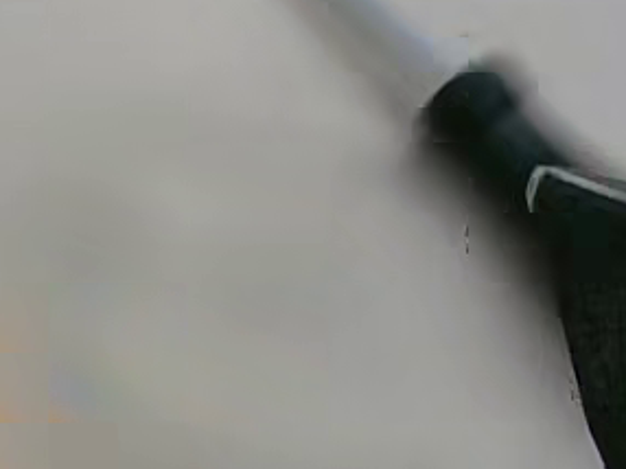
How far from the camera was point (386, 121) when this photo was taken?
194mm

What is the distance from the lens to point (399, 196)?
18.5 centimetres

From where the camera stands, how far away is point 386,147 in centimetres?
19.1

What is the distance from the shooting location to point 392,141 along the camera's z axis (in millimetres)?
191

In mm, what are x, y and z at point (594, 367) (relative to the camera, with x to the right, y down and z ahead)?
(28, 13, 91)

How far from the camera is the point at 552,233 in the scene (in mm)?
100

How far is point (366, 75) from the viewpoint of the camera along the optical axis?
0.20 meters

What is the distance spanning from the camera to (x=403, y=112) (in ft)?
0.64

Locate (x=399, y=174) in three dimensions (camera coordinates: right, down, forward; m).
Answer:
(0.018, -0.013, 0.187)

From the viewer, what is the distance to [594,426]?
0.299 ft

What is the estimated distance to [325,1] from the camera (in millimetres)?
211

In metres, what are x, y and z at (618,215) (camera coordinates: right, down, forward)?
(0.028, -0.002, 0.085)
